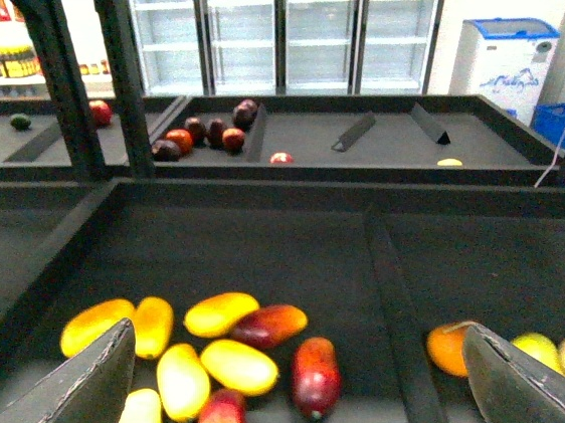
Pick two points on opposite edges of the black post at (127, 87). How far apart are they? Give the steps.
Real size ≈ 5.8 cm
Endpoints: (115, 90), (141, 85)
Size in pixels = sqrt((141 - 115)^2 + (90 - 85)^2) = 26 px
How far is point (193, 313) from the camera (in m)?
0.612
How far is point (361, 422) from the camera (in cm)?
50.1
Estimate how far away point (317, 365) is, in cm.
51.7
